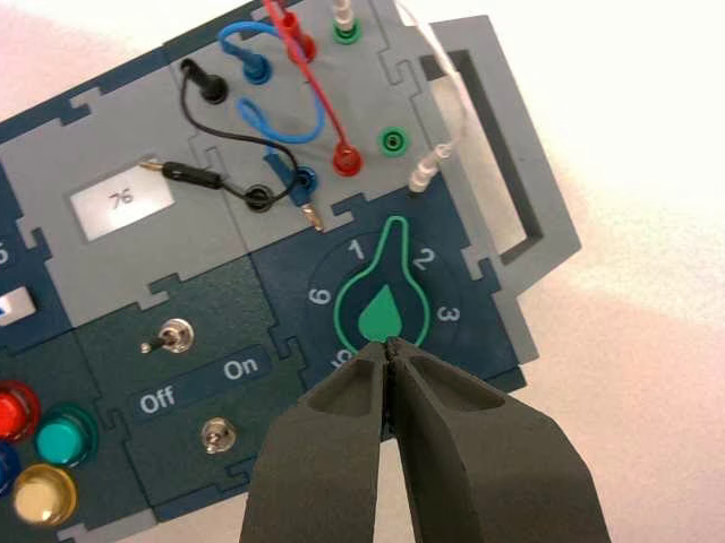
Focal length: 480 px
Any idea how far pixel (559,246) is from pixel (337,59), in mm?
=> 156 millimeters.
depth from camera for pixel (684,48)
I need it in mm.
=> 290 millimeters.
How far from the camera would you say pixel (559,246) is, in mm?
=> 270 millimeters.
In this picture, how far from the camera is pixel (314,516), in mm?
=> 69 millimeters.
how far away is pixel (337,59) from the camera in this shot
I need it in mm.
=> 241 millimeters.
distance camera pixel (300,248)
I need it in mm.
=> 241 millimeters.
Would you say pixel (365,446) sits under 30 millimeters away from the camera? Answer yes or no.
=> No.
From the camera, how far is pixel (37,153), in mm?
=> 244 millimeters.
